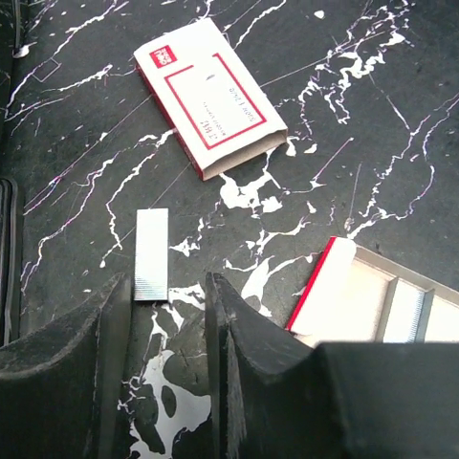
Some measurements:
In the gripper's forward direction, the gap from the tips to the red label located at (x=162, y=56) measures 0.09 metres.
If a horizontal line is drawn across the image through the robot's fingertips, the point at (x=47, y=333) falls below it.
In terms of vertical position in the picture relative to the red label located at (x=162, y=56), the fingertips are further down.
